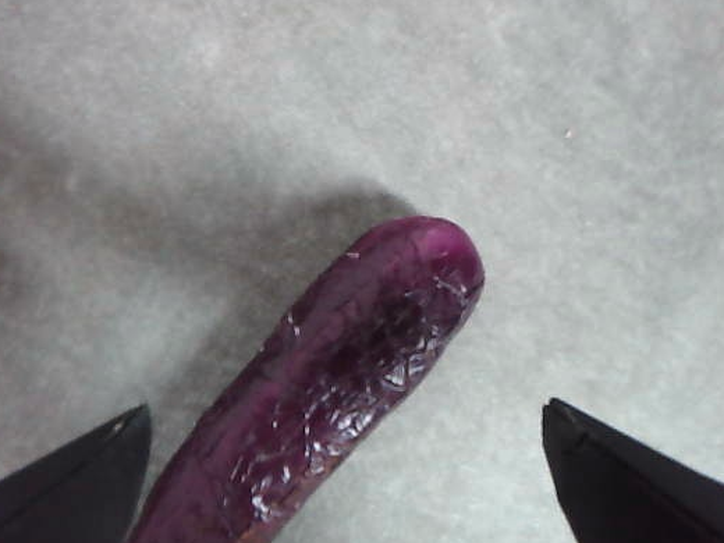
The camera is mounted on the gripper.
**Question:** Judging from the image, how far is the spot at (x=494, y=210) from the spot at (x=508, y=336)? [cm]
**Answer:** My estimate is 4.2 cm.

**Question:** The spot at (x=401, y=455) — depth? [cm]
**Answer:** The depth is 20.8 cm.

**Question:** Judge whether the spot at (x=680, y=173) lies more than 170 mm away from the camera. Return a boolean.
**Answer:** true

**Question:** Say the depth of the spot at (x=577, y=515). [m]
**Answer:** It's about 0.116 m away.

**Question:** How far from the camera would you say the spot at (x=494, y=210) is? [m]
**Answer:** 0.212 m, roughly.

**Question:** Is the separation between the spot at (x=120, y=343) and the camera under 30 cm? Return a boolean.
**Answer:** true

